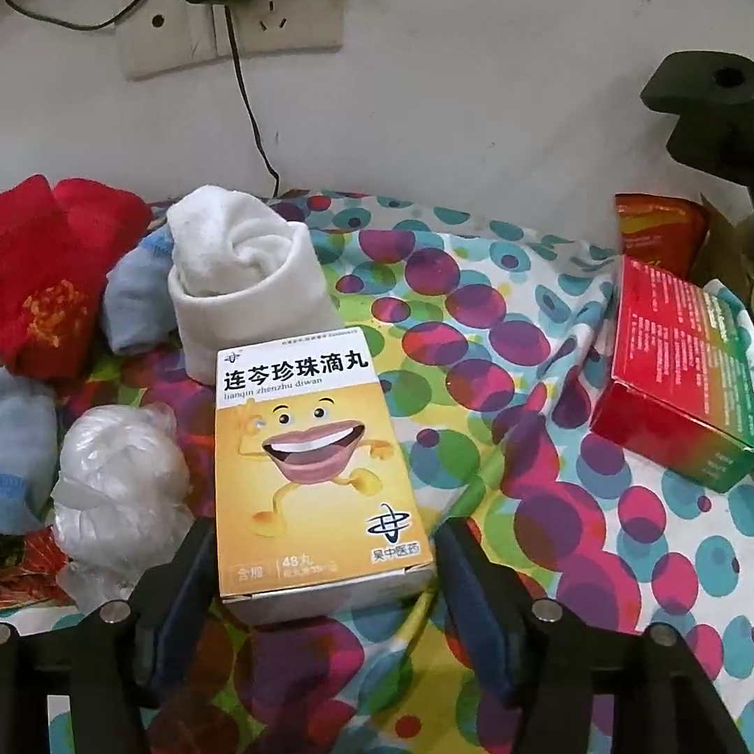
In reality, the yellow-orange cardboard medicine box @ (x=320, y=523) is 48 mm wide.
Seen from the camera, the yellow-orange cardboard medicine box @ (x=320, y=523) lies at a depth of 98 mm.
